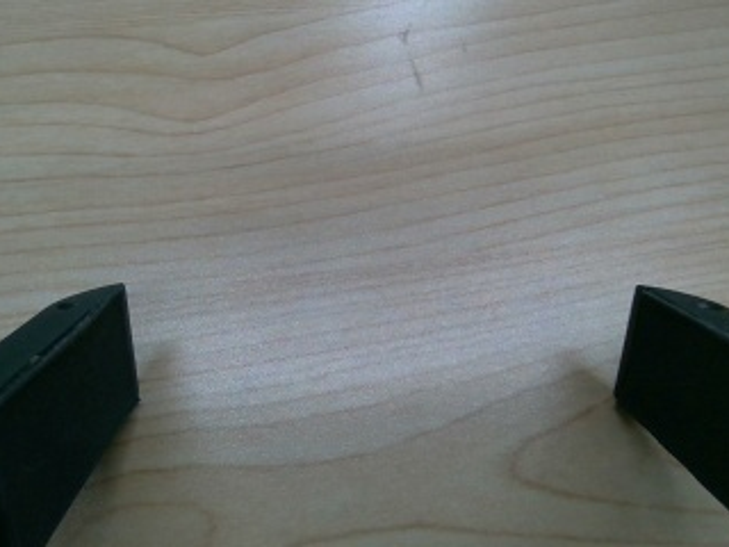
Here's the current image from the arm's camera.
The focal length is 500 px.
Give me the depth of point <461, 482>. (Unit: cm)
Looks like 9.1 cm.
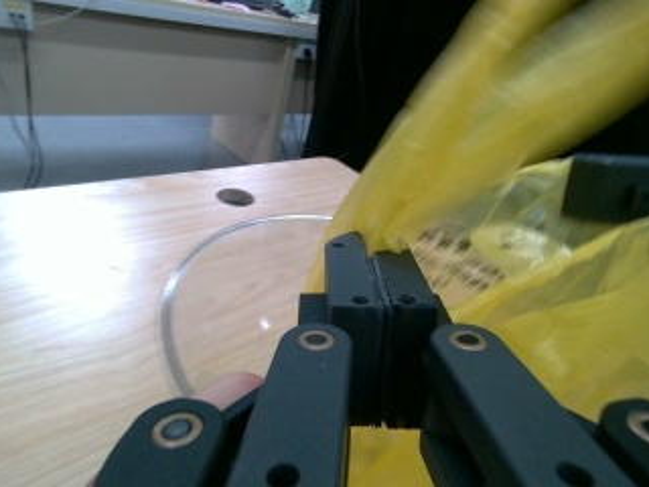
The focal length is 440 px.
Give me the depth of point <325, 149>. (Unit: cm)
Looks like 169.6 cm.
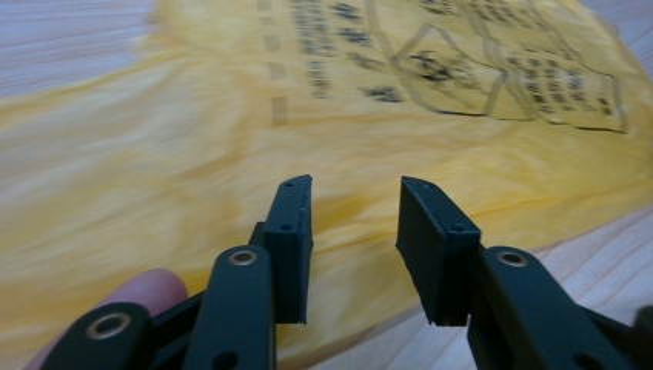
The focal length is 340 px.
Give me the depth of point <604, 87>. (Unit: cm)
Looks like 19.6 cm.
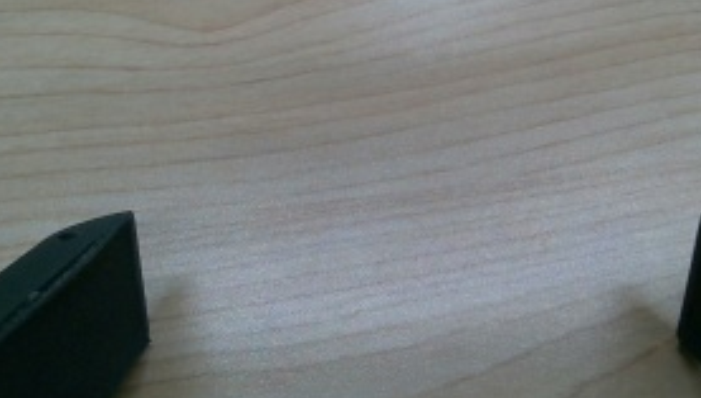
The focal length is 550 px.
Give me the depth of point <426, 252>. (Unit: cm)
Looks like 10.3 cm.
